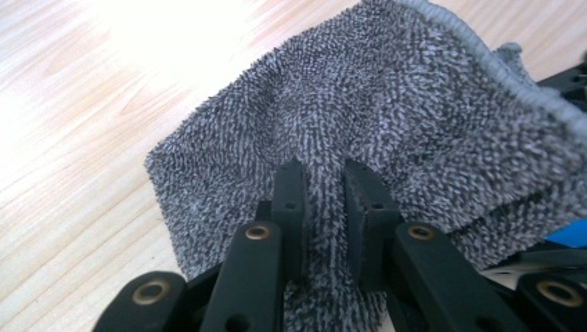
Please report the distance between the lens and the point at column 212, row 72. 191 mm
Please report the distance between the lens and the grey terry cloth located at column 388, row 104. 102 mm
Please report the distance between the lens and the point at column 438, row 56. 101 mm
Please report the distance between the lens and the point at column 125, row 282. 142 mm
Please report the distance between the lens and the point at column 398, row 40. 115 mm
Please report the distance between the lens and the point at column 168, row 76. 192 mm
